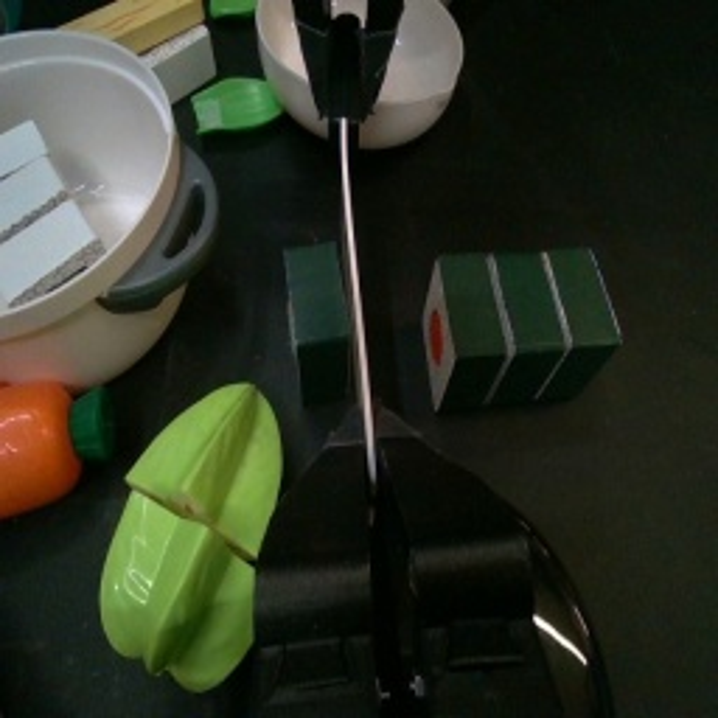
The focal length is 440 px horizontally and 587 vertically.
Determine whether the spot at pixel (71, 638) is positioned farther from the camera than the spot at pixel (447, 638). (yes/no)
yes
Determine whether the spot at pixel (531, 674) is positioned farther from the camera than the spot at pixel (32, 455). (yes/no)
no
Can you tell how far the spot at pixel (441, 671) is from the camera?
2.7 inches
